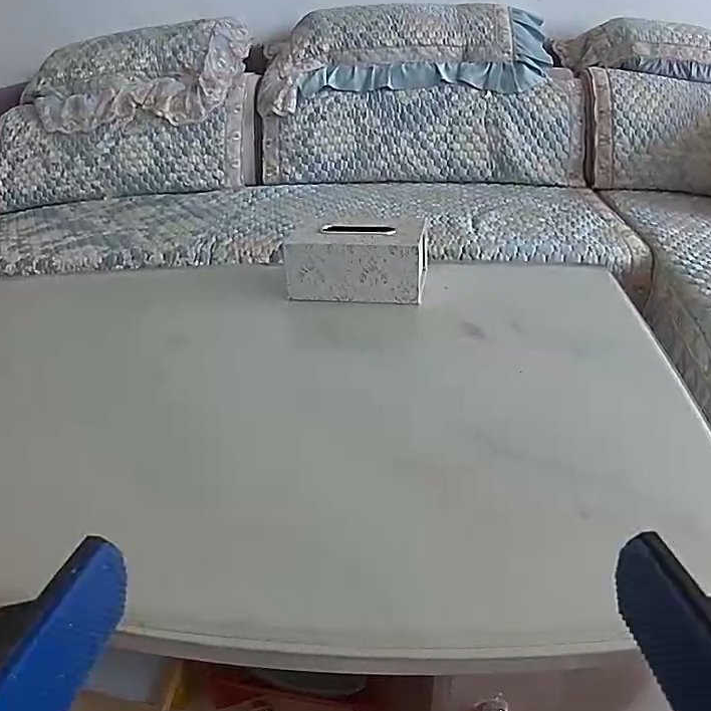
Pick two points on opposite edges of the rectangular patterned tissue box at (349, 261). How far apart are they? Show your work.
Real size ≈ 19.6 cm
Endpoints: (282, 261), (426, 261)
Size in the image = 426 - 282 = 144 px
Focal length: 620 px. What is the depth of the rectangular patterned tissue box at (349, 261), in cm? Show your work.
Depth = focal length · real size / size in the image = 620 · 19.6 / 144 = 84.4 cm
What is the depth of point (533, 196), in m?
1.51
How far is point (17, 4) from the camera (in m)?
1.76
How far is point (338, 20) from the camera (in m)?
1.65
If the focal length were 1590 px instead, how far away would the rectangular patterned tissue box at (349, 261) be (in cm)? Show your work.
Depth = focal length · real size / size in the image = 1590 · 19.6 / 144 = 216.4 cm
